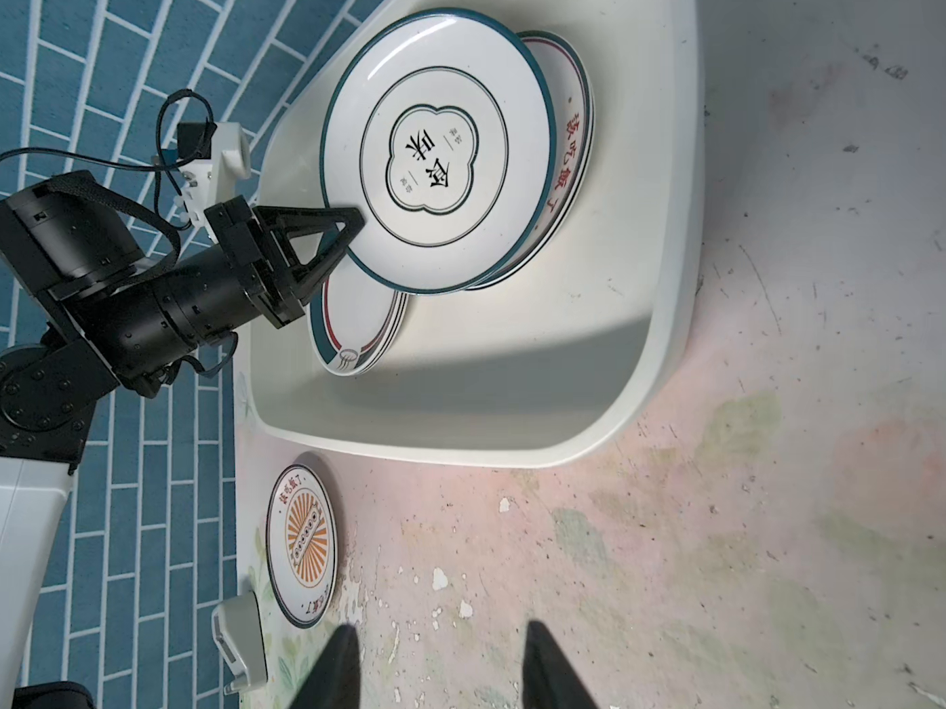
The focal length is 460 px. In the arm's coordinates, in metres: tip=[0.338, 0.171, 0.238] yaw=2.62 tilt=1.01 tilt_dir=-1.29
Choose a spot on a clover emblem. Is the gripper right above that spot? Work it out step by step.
Clover emblem: pixel (435, 149)
Where the gripper would land: (745, 531)
Offset right in the picture ≈ -0.154 m
Offset up in the picture ≈ 0.252 m
Picture right, in the arm's axes = (cos(yaw), sin(yaw)) = (cos(2.62), sin(2.62)) = (-0.867, 0.498)
Picture up, in the arm's axes = (-sin(yaw), cos(yaw)) = (-0.498, -0.867)
Move = offset right × picture right + offset up × picture up = -0.154 × (-0.867, 0.498) + 0.252 × (-0.498, -0.867) = (0.008, -0.295) m
Target = tip + move = (0.338, 0.171) + (0.008, -0.295) = (0.346, -0.124) m
Distance to move = √(0.008² + (-0.295)²) = 0.295 m
Lined up (within 0.02 m)? 0.295 ≥ 0.02, so no
